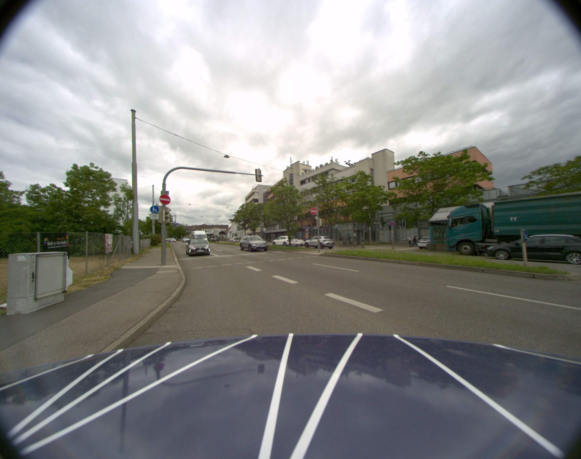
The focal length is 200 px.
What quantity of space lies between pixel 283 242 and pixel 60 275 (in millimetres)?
22636

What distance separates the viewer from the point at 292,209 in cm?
2212

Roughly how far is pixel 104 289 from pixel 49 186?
1299 cm

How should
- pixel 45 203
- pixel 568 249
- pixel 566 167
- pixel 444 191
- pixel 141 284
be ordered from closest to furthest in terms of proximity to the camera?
1. pixel 141 284
2. pixel 568 249
3. pixel 45 203
4. pixel 566 167
5. pixel 444 191

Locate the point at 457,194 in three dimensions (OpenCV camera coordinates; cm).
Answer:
(2402, -544, 2963)

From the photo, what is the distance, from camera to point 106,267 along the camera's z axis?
415 inches

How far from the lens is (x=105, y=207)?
53.0ft

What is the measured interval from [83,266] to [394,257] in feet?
43.9

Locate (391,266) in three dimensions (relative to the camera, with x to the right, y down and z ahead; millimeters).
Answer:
(4778, 1632, 9725)

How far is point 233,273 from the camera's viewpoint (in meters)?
9.15

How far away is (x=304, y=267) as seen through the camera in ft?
33.5

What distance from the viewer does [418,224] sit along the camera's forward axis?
3617 cm

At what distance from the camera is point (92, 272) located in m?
8.77

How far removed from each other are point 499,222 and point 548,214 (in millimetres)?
2133

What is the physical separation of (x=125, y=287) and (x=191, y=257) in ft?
35.4

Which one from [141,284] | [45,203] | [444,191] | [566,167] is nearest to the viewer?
[141,284]

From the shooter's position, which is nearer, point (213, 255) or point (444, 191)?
point (213, 255)

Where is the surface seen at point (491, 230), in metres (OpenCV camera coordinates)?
(13.98, -0.05, 14.27)

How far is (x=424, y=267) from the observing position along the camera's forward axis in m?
8.83

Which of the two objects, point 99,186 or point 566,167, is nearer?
point 99,186

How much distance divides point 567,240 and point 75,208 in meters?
28.6

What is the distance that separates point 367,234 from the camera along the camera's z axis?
137 feet
